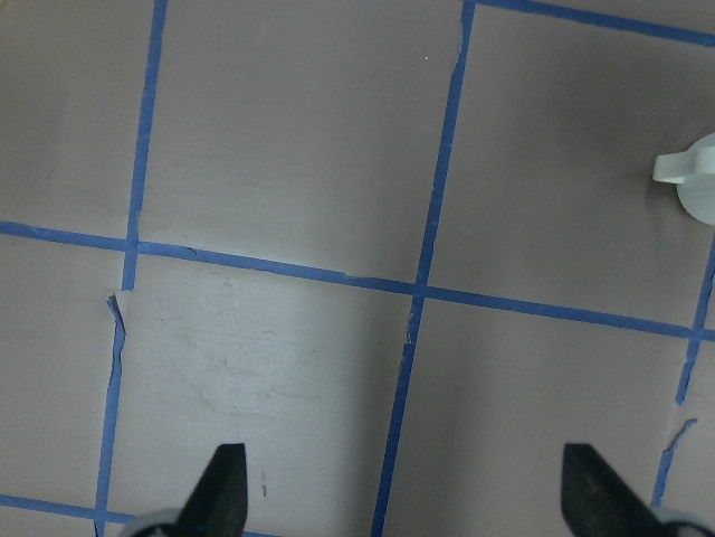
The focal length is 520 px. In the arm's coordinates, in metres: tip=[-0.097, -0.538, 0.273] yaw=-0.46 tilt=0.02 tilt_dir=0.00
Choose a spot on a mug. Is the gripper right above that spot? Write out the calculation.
Mug: at (699, 195)
Going straight down, the gripper lands at: (370, 306)
Error right in the image ≈ 0.276 m
Error up in the image ≈ 0.091 m
Image right, in the arm's axes = (cos(yaw), sin(yaw)) = (cos(-0.46), sin(-0.46)) = (0.896, -0.444)
Image up, in the arm's axes = (-sin(yaw), cos(yaw)) = (0.444, 0.896)
Move = error right · image right + error up · image up = 0.276 · (0.896, -0.444) + 0.091 · (0.444, 0.896) = (0.288, -0.041) m
New position = tip + move = (-0.097, -0.538) + (0.288, -0.041) = (0.191, -0.579) m
Distance to move = √(0.288² + (-0.041)²) = 0.291 m
Lined up (within 0.02 m)? 0.291 ≥ 0.02, so no
